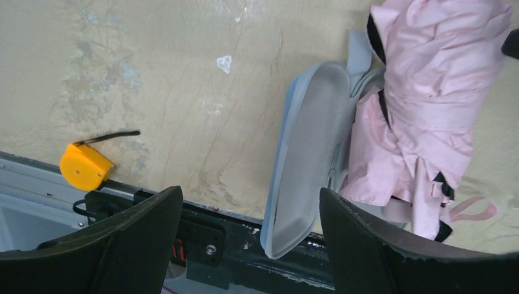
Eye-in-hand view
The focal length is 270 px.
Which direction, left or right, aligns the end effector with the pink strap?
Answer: Right.
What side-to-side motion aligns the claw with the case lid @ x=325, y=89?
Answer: 3 in right.
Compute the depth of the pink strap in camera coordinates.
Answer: 11 in.
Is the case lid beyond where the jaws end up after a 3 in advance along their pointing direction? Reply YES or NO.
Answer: YES.
